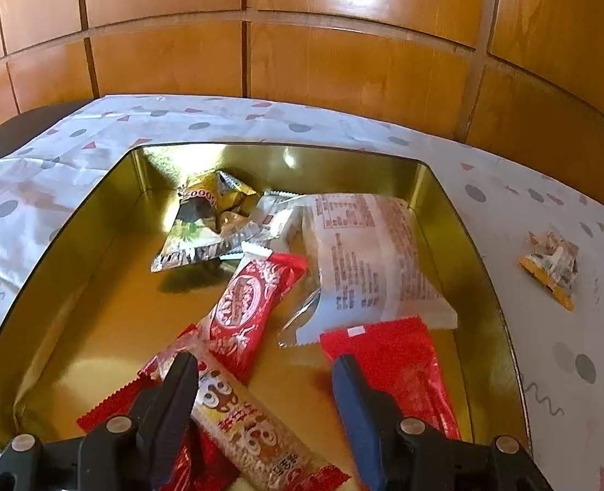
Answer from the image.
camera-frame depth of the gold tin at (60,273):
7 inches
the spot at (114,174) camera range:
10 inches
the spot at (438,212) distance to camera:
10 inches
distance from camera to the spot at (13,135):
19 inches
